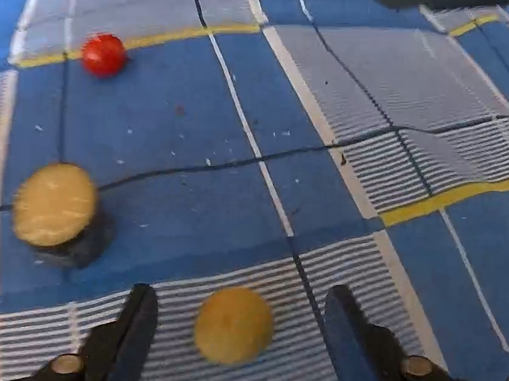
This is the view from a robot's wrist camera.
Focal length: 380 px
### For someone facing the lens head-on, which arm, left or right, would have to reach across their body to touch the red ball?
Left.

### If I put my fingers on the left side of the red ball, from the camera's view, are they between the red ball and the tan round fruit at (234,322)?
No.

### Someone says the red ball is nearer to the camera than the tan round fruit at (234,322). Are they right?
No.

